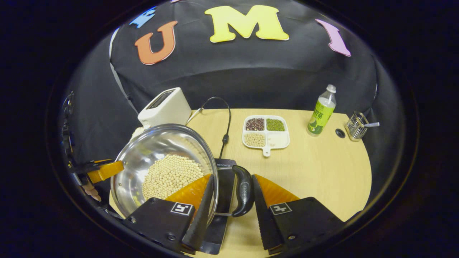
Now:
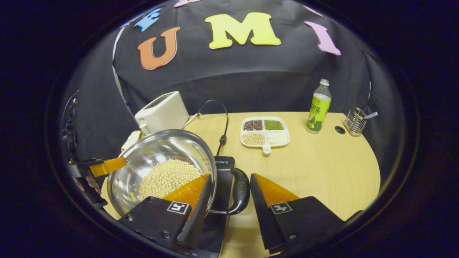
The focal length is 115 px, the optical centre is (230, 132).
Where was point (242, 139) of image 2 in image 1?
[243, 139]
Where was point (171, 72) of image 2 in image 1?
[172, 67]
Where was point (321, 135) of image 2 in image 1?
[320, 139]
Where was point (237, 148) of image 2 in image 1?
[239, 149]
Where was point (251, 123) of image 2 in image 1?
[253, 122]
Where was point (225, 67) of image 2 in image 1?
[228, 61]
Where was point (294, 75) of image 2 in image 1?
[299, 73]
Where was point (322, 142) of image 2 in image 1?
[321, 146]
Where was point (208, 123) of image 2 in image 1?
[211, 119]
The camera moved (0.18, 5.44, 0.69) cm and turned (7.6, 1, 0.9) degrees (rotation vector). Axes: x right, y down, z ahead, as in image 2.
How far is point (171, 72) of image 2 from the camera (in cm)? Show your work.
Match in image 1: (172, 67)
Lens distortion: too large to triangulate
Depth ≈ 51.3 cm
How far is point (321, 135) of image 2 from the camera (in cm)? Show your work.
Match in image 1: (320, 139)
Lens distortion: too large to triangulate
Depth ≈ 33.3 cm
